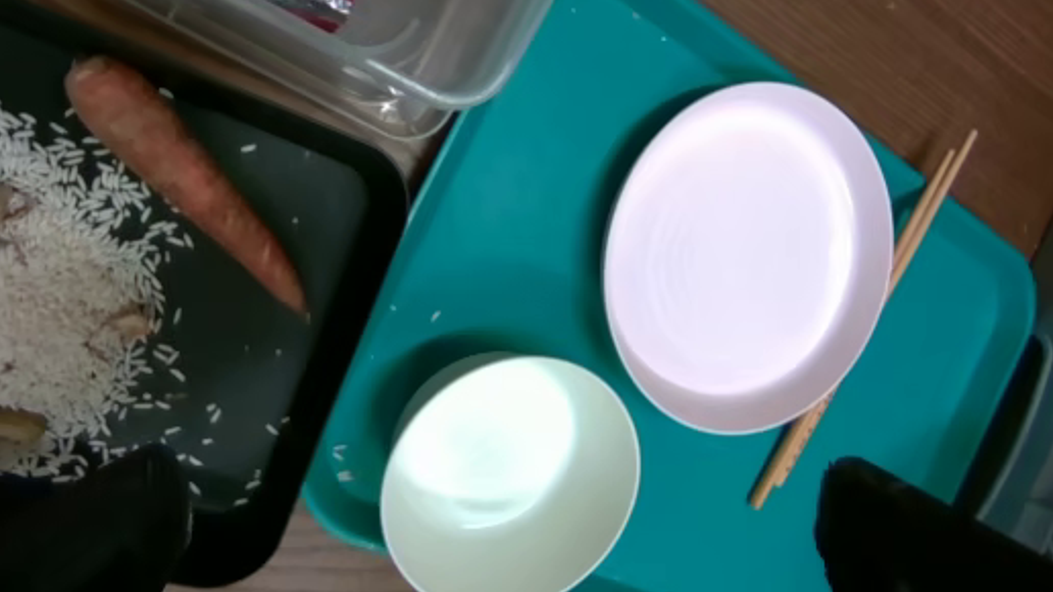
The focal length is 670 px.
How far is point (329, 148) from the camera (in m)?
0.282
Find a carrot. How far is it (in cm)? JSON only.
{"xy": [123, 111], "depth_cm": 23.9}
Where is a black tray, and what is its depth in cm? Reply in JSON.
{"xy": [313, 176], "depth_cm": 28.5}
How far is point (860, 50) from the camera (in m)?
0.378
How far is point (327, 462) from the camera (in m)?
0.303
